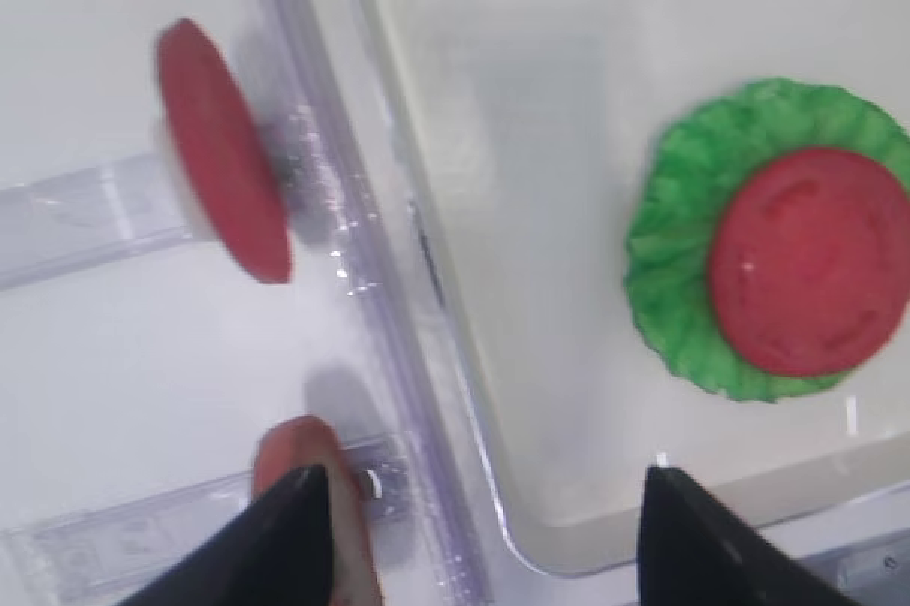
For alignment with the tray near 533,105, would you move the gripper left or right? Should be right.
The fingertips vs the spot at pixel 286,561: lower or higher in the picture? The fingertips are higher in the picture.
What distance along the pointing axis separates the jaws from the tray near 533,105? 186mm.
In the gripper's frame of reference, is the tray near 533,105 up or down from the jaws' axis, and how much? Jog 46mm up.
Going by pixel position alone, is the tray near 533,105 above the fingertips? Yes.
